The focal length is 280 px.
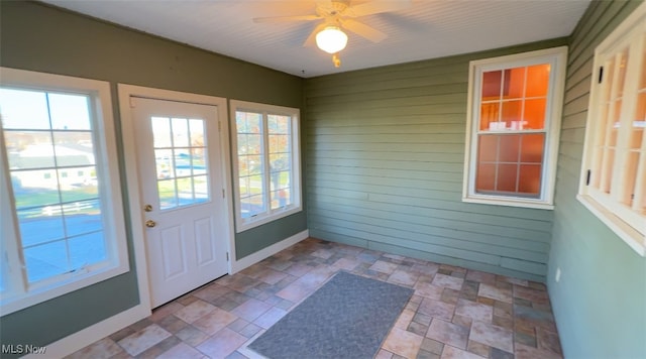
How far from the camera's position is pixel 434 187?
3680 mm

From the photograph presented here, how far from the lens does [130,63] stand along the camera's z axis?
2.48 m

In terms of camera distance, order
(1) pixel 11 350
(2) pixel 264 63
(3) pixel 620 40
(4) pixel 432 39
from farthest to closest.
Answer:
1. (2) pixel 264 63
2. (4) pixel 432 39
3. (1) pixel 11 350
4. (3) pixel 620 40

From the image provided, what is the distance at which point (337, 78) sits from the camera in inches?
166

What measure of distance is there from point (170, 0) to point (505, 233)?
12.9ft

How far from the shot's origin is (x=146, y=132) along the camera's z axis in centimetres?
264

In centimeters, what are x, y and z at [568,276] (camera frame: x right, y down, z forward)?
(194, 77, 225)

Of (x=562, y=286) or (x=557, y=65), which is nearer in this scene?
(x=562, y=286)

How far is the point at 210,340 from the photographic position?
2.36m

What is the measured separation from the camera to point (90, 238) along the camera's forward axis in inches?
93.0

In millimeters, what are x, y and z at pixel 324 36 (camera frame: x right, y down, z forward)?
(10, -968, 1929)

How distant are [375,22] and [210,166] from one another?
224 centimetres

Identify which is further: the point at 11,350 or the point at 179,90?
the point at 179,90

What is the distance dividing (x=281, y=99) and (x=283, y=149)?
74 centimetres

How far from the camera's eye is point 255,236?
3.87m

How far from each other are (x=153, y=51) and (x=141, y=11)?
1.71 ft

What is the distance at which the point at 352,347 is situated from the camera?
227 centimetres

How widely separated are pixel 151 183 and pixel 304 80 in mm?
2751

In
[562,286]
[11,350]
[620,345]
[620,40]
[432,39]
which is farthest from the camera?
[432,39]

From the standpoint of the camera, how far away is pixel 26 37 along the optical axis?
1.93 metres

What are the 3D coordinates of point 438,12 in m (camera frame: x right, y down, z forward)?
(0.91, -1.31, 2.23)

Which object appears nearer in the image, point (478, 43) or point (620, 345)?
point (620, 345)

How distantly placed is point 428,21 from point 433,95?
127cm
